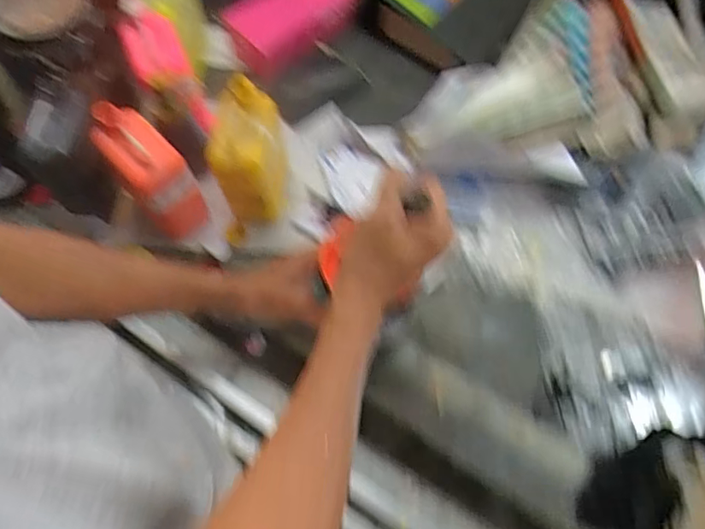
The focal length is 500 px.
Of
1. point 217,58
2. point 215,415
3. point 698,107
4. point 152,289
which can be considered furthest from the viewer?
point 217,58

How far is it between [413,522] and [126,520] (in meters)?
0.314

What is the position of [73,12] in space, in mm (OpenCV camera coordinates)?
(-318, -287, 570)

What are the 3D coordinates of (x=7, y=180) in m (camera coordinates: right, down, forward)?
(-0.422, -0.102, 0.613)

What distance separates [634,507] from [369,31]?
685 mm

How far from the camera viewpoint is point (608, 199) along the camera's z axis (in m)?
0.604

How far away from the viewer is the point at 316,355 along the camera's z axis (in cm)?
35.6

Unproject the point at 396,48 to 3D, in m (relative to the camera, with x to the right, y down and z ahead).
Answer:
(0.067, -0.324, 0.754)

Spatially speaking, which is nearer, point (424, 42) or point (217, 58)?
point (424, 42)

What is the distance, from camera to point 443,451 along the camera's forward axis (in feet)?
1.832

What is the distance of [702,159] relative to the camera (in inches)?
27.04

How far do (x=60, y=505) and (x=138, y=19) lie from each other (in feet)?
1.705

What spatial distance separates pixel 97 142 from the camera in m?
0.552

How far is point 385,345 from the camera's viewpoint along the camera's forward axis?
0.571 meters

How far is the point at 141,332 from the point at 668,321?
610 millimetres

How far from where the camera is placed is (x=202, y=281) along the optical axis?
49.6 cm

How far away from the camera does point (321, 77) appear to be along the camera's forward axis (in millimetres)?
707

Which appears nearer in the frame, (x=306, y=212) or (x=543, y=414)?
(x=543, y=414)

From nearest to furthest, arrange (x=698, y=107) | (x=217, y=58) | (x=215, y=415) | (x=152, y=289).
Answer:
1. (x=152, y=289)
2. (x=215, y=415)
3. (x=698, y=107)
4. (x=217, y=58)

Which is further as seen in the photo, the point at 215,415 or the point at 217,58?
the point at 217,58

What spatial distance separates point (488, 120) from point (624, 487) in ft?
1.417

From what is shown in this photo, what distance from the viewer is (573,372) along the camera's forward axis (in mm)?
580

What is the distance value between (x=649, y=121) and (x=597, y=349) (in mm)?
327
